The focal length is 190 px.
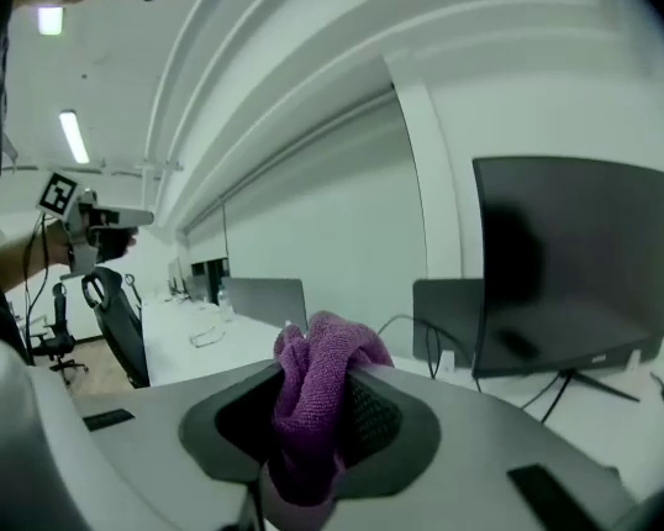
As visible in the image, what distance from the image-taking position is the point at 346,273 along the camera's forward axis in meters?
0.937

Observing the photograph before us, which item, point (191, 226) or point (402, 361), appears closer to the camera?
point (402, 361)

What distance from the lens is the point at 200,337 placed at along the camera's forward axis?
75.4 centimetres

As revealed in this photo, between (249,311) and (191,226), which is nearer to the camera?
(249,311)

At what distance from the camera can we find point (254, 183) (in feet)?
4.284

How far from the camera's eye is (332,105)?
2.438 ft

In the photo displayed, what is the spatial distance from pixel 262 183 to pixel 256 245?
0.475 m

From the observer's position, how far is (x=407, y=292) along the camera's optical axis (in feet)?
2.521

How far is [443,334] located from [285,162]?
1215 mm

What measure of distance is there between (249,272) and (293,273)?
1.788 ft

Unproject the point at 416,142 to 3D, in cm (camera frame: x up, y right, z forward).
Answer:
(36.3, 25.9, 48.0)

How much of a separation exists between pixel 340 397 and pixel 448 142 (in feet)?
2.167

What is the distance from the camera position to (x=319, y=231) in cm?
100.2

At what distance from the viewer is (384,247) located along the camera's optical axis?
2.644 feet

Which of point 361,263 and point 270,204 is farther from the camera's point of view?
point 270,204

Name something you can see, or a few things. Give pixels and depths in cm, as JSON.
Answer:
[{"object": "cloth", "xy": [315, 404], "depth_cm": 7.4}]

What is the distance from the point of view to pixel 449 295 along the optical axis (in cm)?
43.5

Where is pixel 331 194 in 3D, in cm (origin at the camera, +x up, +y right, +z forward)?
(36.6, 0.1, 92.8)
